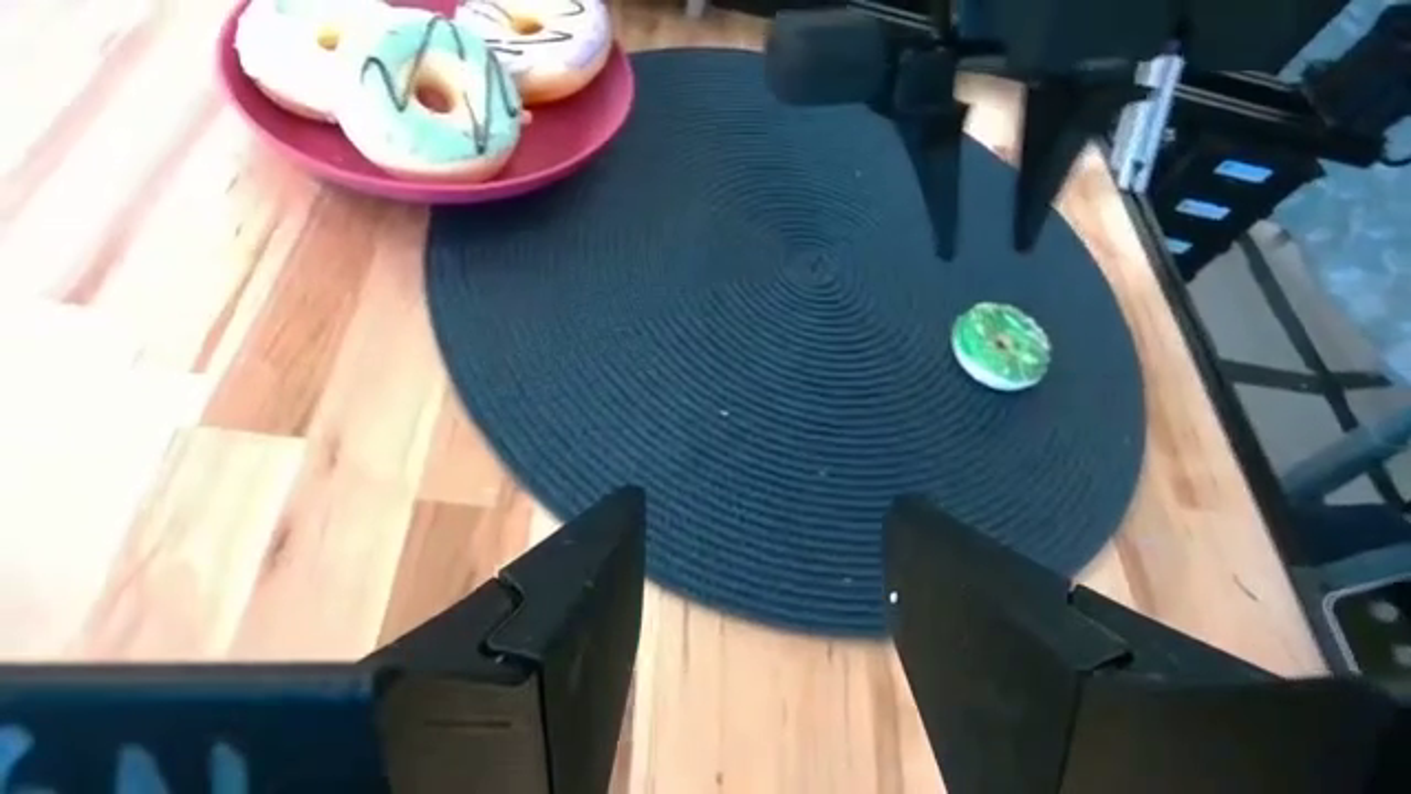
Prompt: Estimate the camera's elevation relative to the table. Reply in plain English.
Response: It's 26.1 centimetres up.

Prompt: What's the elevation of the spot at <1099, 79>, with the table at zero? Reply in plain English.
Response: It's 14.0 centimetres up.

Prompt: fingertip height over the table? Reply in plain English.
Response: The drop is 16.4 centimetres.

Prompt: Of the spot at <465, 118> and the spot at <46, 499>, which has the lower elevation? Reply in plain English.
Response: The spot at <46, 499> is lower.

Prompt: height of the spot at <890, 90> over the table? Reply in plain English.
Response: Its height is 11.4 centimetres.

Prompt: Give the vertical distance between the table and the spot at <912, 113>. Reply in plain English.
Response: Its height is 11.1 centimetres.

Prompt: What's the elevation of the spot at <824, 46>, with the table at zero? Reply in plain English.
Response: Its height is 12.4 centimetres.

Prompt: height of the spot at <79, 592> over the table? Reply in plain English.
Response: It's 0.0 centimetres up.

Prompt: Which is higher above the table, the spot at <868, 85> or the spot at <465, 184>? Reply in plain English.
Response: It's the spot at <868, 85>.

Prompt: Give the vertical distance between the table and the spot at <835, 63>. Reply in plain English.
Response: Its height is 12.1 centimetres.

